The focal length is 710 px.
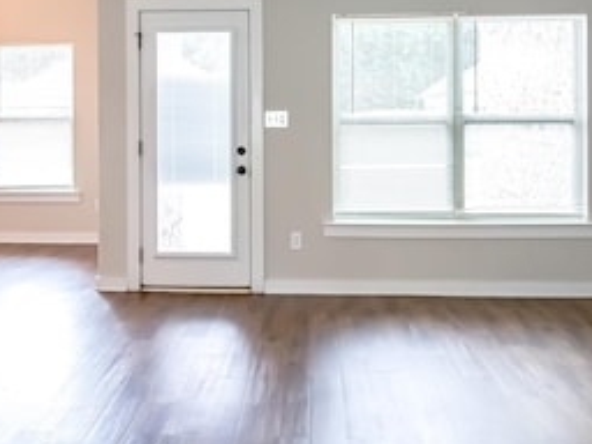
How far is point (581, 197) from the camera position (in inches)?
203

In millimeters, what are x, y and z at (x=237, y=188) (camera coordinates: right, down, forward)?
(-437, -258, 5161)

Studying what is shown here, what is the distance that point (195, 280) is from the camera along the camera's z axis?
17.3 ft

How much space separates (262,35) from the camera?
498 centimetres

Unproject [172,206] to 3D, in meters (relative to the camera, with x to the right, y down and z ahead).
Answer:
(-0.92, -0.12, 5.21)

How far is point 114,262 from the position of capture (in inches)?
208

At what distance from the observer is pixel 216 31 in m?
5.01

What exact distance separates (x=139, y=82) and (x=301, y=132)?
124 centimetres

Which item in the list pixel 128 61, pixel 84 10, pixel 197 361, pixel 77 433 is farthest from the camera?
pixel 84 10

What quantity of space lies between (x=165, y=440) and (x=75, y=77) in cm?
483

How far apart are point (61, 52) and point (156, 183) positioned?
8.39 ft

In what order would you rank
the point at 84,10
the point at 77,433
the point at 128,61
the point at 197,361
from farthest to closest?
the point at 84,10 → the point at 128,61 → the point at 197,361 → the point at 77,433

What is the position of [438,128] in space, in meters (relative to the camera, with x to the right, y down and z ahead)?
(1.04, -0.70, 5.15)

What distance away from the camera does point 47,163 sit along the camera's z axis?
704 cm

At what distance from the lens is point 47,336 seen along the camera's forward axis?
14.0 ft

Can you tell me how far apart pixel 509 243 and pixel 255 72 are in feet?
7.21

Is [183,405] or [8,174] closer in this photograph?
[183,405]

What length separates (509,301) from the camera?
5.04 metres

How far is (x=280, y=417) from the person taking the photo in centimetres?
316

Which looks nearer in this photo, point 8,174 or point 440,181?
point 440,181

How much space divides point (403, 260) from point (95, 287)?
2.28 metres

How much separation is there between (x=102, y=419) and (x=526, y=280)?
322cm
